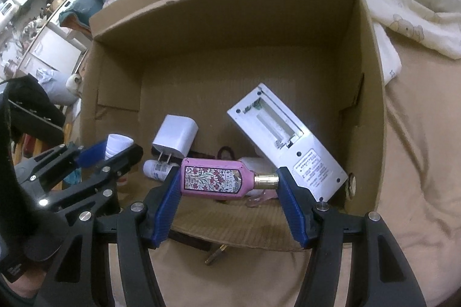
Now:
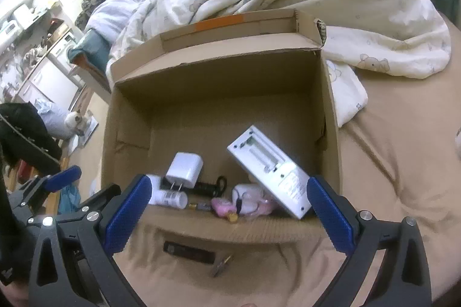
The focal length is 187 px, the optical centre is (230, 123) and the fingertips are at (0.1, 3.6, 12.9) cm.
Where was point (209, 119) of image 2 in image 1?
[207, 75]
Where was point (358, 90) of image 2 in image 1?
[390, 55]
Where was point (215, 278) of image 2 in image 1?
[210, 266]
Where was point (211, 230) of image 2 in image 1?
[207, 217]
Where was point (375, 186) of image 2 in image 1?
[402, 175]
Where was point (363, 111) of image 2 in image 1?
[394, 80]
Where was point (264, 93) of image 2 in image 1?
[279, 44]
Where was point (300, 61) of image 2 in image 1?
[331, 3]
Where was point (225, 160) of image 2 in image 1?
[226, 126]
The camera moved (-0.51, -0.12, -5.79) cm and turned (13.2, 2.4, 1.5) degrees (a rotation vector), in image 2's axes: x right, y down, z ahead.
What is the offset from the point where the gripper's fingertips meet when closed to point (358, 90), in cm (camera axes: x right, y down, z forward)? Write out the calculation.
Match in image 1: (390, 55)
Lens distortion: too large to triangulate
Estimated depth ~ 24.3 cm
Right of the camera ~ 20.2 cm
Down from the camera ~ -5.1 cm
From the fingertips = (right, down, depth) - fingertips = (20.2, -5.1, 24.3) - (0.1, 3.6, 12.9) = (20.1, -8.7, 11.4) cm
Between the fingers? no
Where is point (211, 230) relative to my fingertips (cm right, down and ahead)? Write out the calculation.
Match in image 1: (207, 217)
Lens distortion: significant, but it mostly cancels in the depth
Corrected for the turn = (207, 217) rotated by (-13.2, -2.4, -1.5) degrees = (198, 281)
Disparity in y = 281 - 230 = 51 px
Pixels from centre = 281 - 123 = 158 px
Depth = (focal length * move down - pixels from centre * move ahead) / disparity = (187 * (-0.12) - 158 * (-5.79)) / 51 = (-22.44 - (-914.82)) / 51 = 892.38 / 51 = 17.5 cm
Right of the camera ~ -2.0 cm
Down from the camera ~ 11.4 cm
From the fingertips = (right, down, depth) - fingertips = (-2.0, 11.4, 17.5) - (0.1, 3.6, 12.9) = (-2.1, 7.8, 4.6) cm
Between the fingers? no
